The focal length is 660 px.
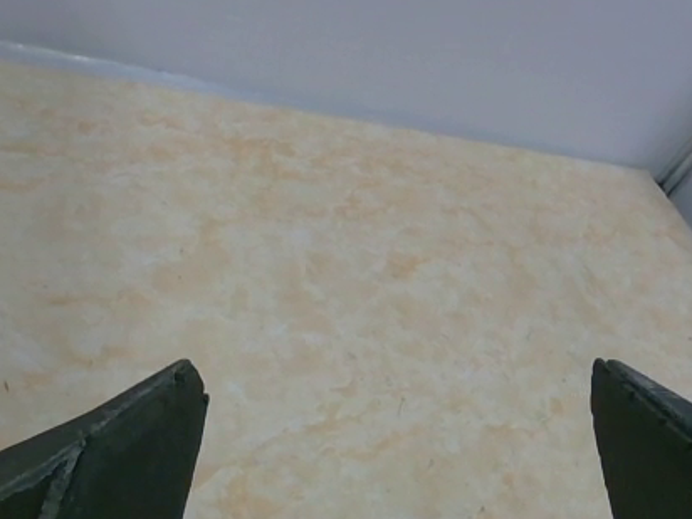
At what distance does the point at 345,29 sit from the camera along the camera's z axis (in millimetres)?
765

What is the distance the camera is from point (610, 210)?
91.7 cm

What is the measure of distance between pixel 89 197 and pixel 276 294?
18.6 cm

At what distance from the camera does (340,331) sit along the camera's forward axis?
23.15 inches

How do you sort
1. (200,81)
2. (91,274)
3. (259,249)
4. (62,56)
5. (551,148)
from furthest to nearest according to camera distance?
(551,148), (200,81), (62,56), (259,249), (91,274)

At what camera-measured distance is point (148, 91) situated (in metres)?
0.74

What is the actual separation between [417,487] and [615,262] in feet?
1.54

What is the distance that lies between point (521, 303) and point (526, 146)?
1.119 ft

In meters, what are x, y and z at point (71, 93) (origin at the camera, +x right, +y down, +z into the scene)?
(-0.276, -0.167, 0.690)

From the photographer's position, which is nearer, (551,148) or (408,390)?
(408,390)

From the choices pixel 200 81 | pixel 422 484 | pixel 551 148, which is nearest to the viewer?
pixel 422 484

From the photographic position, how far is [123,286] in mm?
544

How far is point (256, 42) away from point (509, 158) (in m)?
0.38

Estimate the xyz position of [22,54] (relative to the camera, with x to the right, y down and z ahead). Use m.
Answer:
(-0.329, -0.209, 0.703)

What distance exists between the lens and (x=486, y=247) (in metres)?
0.75

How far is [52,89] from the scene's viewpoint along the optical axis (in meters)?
0.68

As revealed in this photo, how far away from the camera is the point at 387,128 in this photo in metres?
0.85

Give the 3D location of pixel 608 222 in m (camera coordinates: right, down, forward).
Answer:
(0.366, -0.051, 0.892)

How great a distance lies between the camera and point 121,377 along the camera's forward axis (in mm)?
487

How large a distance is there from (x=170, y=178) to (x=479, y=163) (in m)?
0.42

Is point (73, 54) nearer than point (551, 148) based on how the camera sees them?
Yes

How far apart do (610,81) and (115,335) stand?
2.421ft

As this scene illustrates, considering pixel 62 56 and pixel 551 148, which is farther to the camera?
pixel 551 148
